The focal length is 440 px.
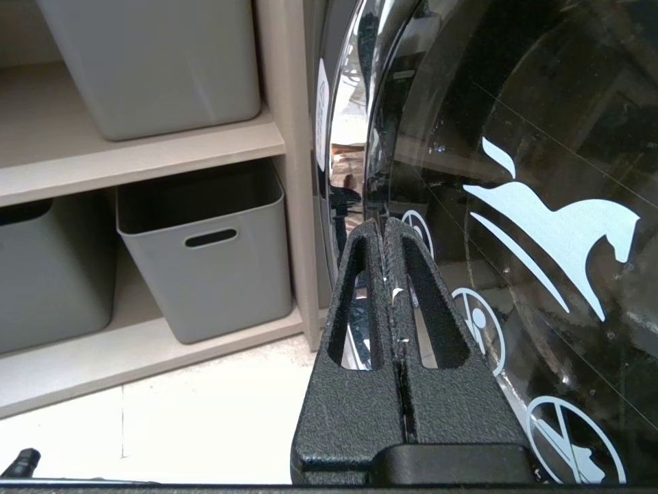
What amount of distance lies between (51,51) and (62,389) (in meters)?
0.606

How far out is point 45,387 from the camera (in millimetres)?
791

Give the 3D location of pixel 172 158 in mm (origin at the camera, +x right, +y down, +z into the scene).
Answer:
(-210, -119, 599)

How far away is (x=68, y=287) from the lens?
77.2 cm

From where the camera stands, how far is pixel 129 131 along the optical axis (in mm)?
616

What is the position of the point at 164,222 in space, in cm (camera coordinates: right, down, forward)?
(-32.2, -4.7, 87.1)

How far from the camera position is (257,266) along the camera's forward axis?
0.760 m

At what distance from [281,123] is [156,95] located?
16.8 centimetres

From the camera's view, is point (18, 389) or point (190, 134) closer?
point (190, 134)

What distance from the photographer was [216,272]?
735 millimetres

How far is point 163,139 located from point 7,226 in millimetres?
276

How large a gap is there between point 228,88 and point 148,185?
1.175 feet

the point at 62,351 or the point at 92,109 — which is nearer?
the point at 92,109

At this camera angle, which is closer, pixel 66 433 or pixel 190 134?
pixel 190 134

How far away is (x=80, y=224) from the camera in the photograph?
2.619ft

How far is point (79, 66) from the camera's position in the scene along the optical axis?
0.546 meters

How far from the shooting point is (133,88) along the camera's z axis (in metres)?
0.580

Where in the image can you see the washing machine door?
(556, 226)
